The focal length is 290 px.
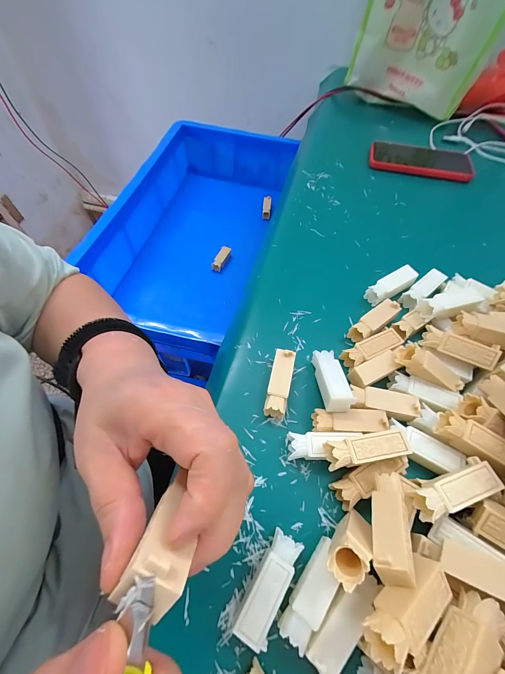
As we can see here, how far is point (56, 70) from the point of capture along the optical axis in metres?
0.923

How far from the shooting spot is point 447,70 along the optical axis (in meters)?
0.507

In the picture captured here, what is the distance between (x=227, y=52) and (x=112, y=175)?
1015mm

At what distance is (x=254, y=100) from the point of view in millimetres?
523

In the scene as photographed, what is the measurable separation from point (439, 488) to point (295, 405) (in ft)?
0.401

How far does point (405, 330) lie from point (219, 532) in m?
0.265

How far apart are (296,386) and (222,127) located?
0.714 metres

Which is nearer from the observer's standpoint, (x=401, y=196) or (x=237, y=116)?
(x=401, y=196)

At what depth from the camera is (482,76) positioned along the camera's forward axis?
0.538 m

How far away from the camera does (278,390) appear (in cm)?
25.7

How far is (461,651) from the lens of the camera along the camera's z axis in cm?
15.3

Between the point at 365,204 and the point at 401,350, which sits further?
the point at 365,204

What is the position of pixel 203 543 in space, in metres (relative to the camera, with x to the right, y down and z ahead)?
(-0.019, 0.080, 0.111)

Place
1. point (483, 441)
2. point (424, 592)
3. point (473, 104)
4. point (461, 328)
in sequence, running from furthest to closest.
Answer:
point (473, 104)
point (461, 328)
point (483, 441)
point (424, 592)

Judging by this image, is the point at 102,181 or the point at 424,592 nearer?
the point at 424,592

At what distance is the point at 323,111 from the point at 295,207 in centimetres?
43.2

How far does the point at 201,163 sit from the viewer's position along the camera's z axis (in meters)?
0.812

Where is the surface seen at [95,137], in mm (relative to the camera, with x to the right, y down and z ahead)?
(-594, -753, 1081)

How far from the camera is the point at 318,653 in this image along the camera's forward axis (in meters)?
0.172

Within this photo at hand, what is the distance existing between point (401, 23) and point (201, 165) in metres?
0.520

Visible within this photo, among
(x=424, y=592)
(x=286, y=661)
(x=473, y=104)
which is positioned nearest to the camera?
(x=424, y=592)

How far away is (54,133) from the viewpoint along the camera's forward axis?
3.630 feet

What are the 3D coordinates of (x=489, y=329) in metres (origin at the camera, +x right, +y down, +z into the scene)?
(0.215, -0.007, 0.260)
